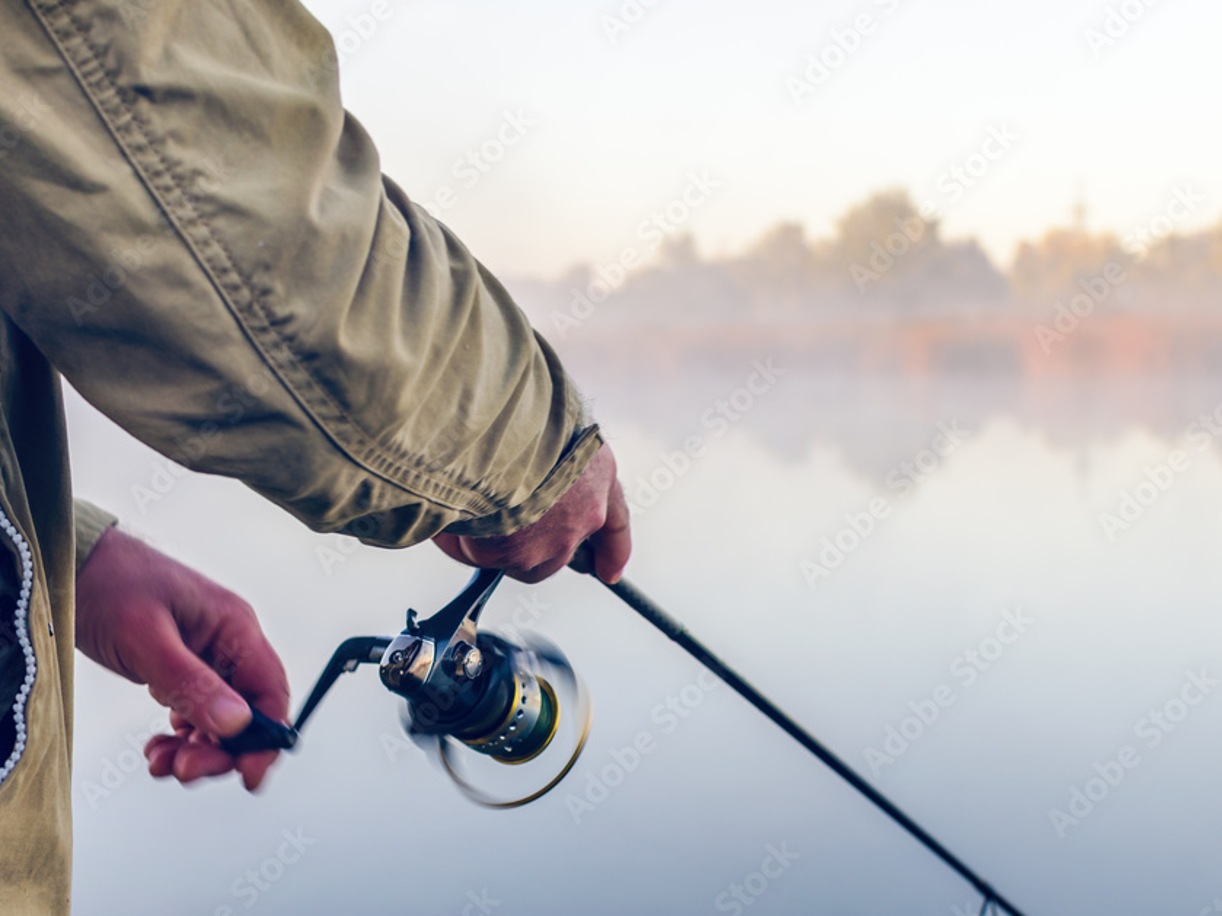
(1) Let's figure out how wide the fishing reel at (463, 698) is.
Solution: Approximately 9.8 centimetres
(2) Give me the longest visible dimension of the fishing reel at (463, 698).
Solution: Approximately 15.4 centimetres
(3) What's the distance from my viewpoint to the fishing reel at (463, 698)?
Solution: Approximately 67.1 centimetres
